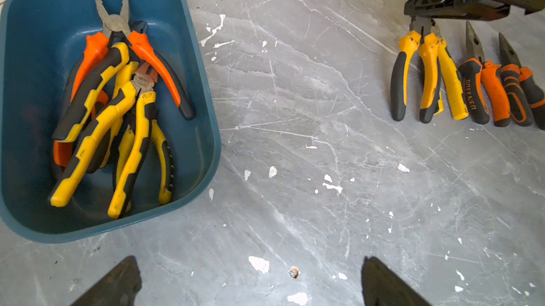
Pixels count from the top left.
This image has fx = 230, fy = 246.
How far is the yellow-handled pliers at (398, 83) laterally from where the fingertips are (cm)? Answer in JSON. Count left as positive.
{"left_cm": -20}
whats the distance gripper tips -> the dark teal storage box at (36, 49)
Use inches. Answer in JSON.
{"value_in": 11}
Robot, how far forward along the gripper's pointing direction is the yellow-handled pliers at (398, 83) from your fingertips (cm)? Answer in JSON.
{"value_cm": 24}
